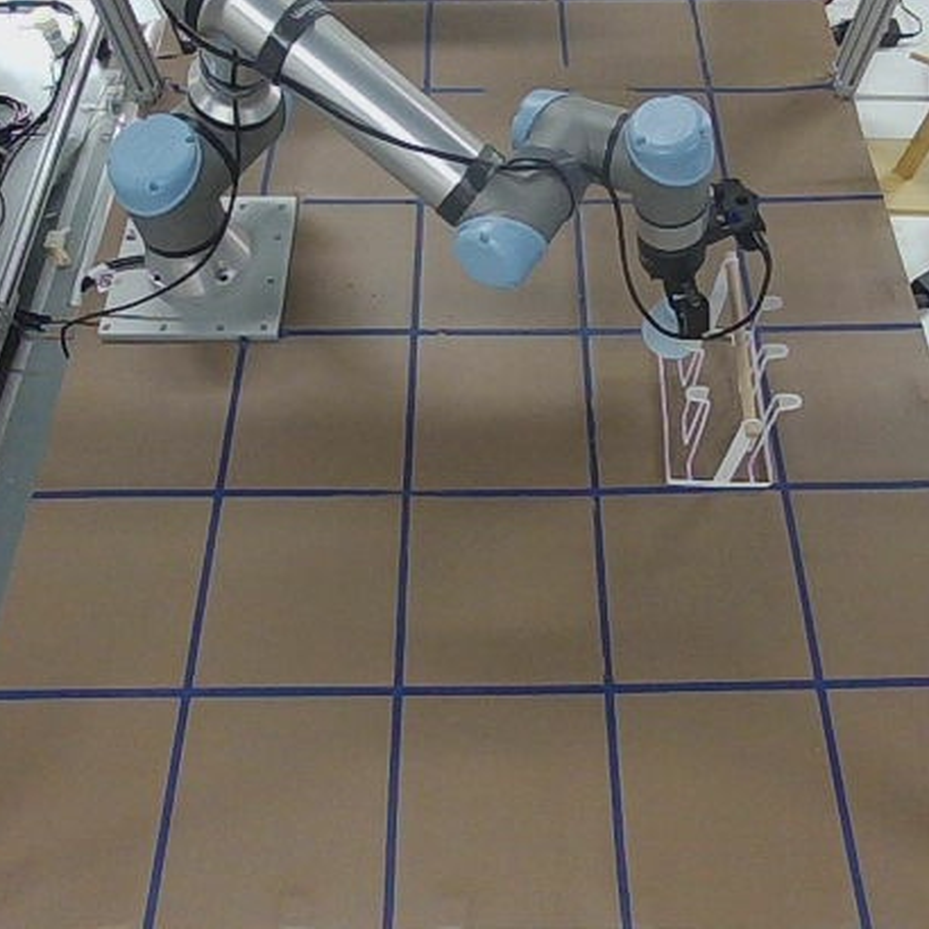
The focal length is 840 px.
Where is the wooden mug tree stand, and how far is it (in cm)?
(923, 173), 140.1 cm
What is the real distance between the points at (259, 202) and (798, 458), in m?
0.865
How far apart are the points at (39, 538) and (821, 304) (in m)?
1.082
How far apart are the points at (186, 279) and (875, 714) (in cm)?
101.4
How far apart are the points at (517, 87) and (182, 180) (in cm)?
63.2
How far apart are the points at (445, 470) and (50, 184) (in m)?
1.712
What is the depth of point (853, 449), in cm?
108.3
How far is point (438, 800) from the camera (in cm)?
88.9
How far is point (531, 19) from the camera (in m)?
1.506
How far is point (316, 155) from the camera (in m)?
1.342
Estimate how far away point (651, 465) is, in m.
1.080
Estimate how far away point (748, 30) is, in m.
1.495
